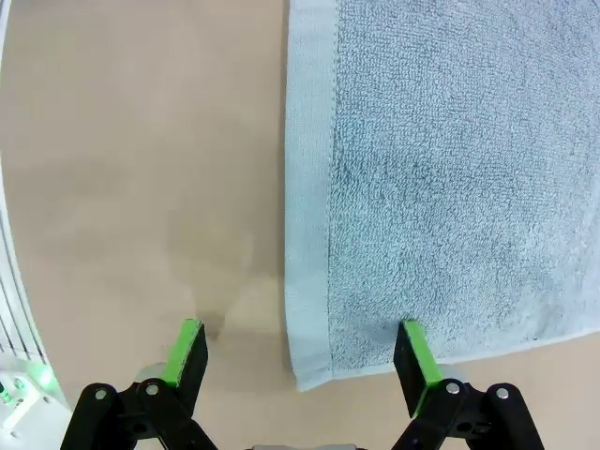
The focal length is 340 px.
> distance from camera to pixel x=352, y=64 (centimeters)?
11.4 cm
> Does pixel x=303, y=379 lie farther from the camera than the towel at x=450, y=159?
yes
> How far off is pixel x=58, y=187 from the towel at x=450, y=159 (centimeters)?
16.9 cm
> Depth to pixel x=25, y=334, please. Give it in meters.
0.309 m
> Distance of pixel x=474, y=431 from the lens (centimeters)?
8.0 cm
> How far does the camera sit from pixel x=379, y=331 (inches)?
5.9 in
